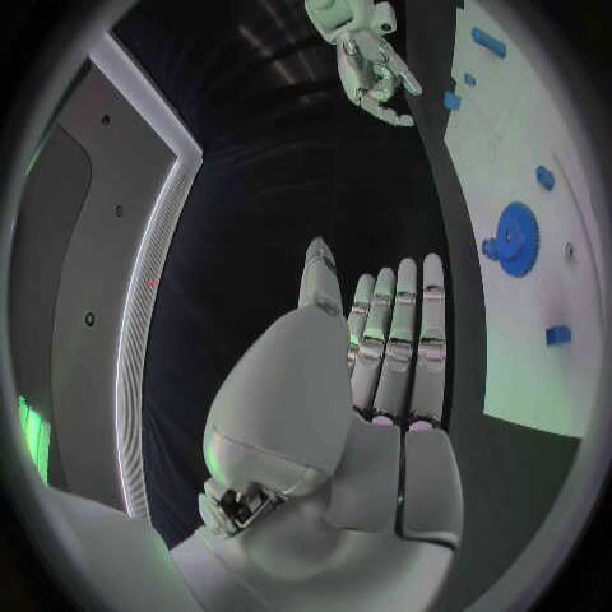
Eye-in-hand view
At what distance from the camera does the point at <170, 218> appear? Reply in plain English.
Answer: The point at <170, 218> sits about 42 inches away.
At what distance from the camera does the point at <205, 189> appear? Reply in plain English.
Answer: The point at <205, 189> sits about 42 inches away.
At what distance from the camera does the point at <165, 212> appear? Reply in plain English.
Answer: The point at <165, 212> sits about 40 inches away.
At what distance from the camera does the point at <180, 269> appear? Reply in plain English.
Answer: The point at <180, 269> sits about 36 inches away.
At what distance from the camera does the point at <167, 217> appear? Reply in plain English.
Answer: The point at <167, 217> sits about 41 inches away.
